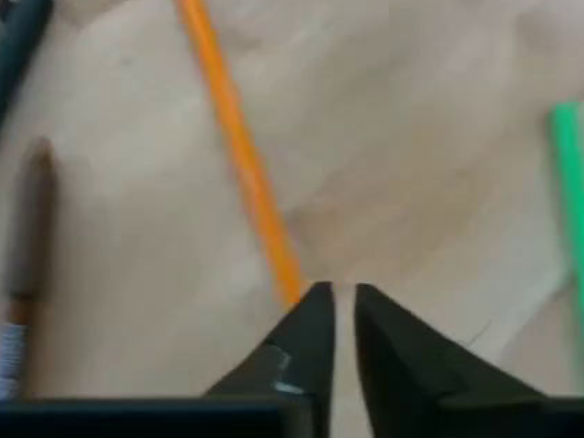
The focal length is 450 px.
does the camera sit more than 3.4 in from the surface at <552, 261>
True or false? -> true
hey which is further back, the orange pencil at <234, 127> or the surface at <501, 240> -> the surface at <501, 240>
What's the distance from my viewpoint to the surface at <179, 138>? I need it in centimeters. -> about 15.3 cm
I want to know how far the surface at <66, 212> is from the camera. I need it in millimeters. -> about 142 mm
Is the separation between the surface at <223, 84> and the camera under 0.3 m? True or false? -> true
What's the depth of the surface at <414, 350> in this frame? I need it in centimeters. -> about 7.0 cm
